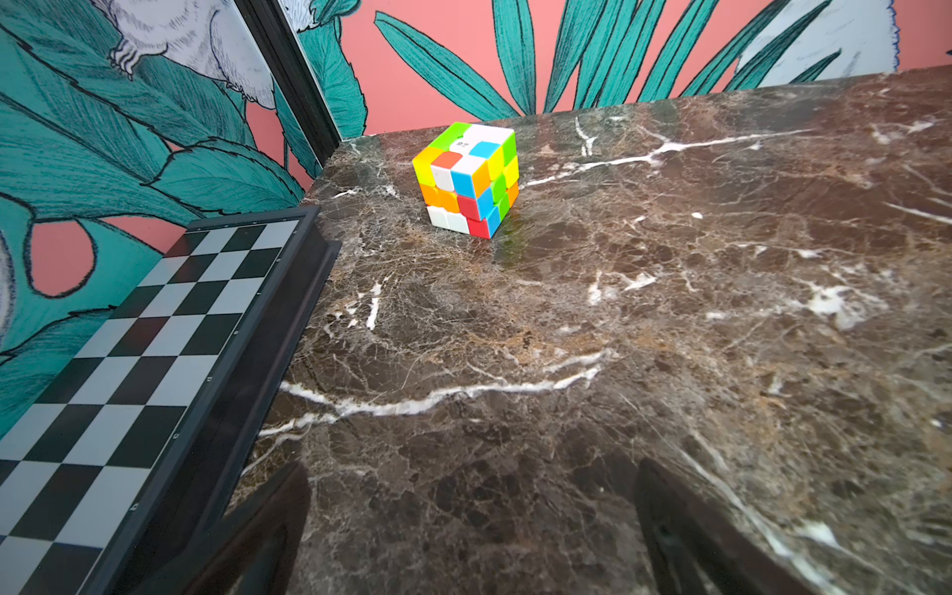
In the image from the wrist camera, what shift lines the gripper up on the colourful cube at (x=466, y=180)? Reply in plain English.
Lining up the fingers on the colourful cube at (x=466, y=180) means moving them 0.1 cm to the left and 4.7 cm up.
Along the tool's pointing axis, how far past the tip is the chessboard at (x=128, y=335)? Reply in plain English.
Only counting the approach direction, the chessboard at (x=128, y=335) is forward of the fingertip plane by 11.3 cm.
Let me know the depth of the colourful cube at (x=466, y=180). Reply in plain English.
Seen from the camera, the colourful cube at (x=466, y=180) lies at a depth of 22.3 cm.
